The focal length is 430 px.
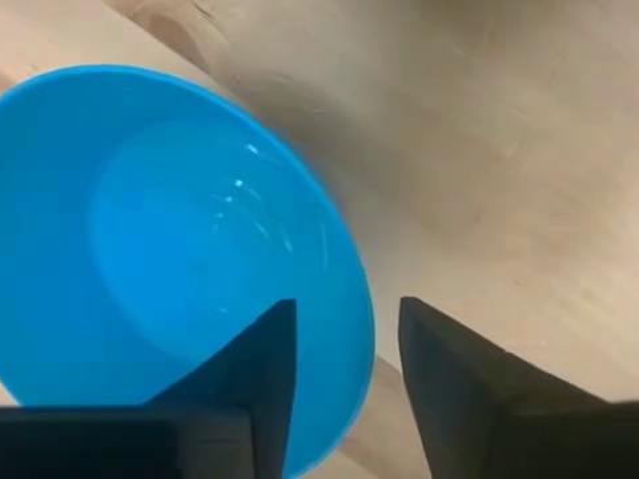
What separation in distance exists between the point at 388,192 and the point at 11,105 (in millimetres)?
99

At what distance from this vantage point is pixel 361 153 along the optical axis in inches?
5.07

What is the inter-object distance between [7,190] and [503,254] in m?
0.142

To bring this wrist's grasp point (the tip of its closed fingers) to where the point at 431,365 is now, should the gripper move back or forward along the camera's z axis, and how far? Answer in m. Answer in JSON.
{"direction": "back", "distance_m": 0.024}

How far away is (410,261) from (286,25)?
0.079 metres

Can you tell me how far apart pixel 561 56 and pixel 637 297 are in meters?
0.071

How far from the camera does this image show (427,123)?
0.400ft

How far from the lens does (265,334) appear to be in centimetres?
8.1

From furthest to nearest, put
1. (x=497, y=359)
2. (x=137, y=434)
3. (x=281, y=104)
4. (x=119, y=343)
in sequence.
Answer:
1. (x=119, y=343)
2. (x=281, y=104)
3. (x=497, y=359)
4. (x=137, y=434)

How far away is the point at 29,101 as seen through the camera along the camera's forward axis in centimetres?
9.9

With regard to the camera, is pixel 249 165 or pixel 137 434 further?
pixel 249 165

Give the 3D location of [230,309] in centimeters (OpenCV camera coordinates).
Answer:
(-3.1, 2.4, 14.8)

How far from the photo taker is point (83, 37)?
0.449ft

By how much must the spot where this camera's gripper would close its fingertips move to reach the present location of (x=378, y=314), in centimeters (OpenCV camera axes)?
(1.1, 0.6, 3.5)

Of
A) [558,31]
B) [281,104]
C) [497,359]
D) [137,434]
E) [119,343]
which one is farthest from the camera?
[119,343]

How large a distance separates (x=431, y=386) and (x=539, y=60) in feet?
0.282

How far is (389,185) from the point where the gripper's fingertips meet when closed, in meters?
0.043

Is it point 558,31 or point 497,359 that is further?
point 558,31

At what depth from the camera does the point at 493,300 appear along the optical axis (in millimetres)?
134

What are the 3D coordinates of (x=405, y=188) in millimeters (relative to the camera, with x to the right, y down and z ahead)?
(25, -15, 129)

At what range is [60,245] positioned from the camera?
0.137m

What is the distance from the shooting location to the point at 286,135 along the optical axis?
0.433 ft

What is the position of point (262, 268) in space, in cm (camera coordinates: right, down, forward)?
(-1.8, 0.9, 14.0)

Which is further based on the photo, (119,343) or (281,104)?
(119,343)

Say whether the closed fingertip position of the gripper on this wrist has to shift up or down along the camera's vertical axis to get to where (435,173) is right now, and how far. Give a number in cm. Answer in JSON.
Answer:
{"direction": "up", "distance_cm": 3.8}

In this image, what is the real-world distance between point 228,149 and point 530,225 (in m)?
0.090

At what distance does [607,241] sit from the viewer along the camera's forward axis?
4.74 inches
